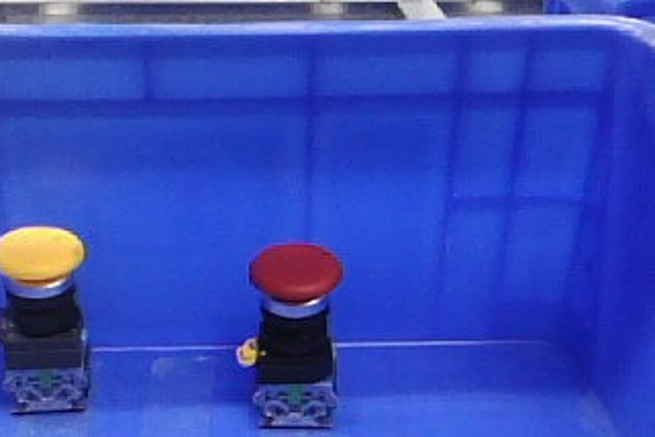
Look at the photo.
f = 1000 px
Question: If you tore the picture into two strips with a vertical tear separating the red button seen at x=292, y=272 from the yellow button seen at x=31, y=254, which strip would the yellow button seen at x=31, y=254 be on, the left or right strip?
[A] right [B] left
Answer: [B]

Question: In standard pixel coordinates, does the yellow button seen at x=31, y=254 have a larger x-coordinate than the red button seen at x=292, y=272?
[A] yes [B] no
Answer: [B]

